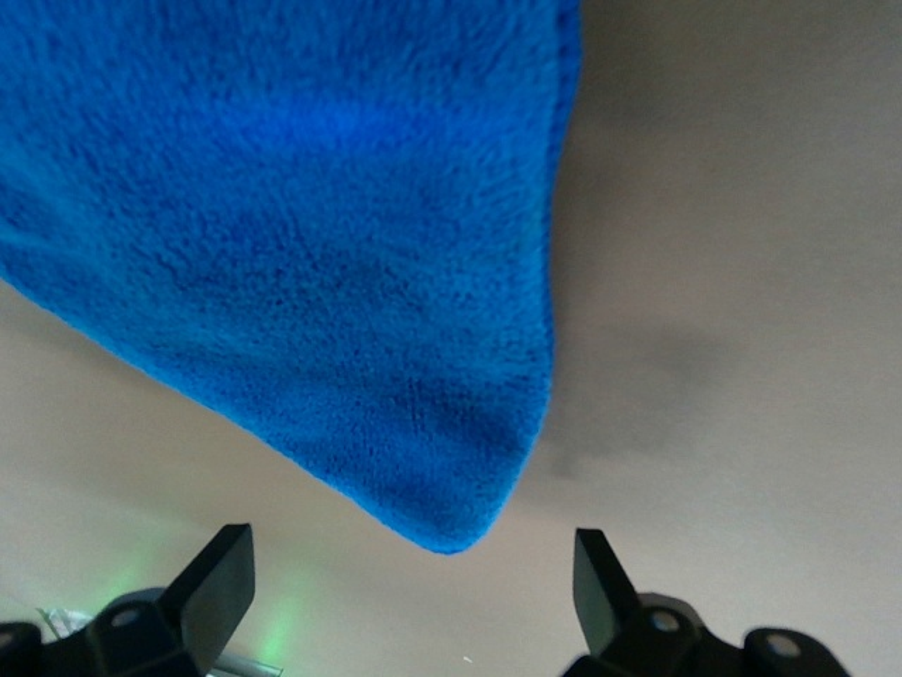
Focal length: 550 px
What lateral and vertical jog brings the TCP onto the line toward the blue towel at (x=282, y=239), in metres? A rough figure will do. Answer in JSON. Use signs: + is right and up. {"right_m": -0.02, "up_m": 0.09}
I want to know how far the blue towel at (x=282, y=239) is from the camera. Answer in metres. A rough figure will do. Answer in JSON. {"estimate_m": 0.11}
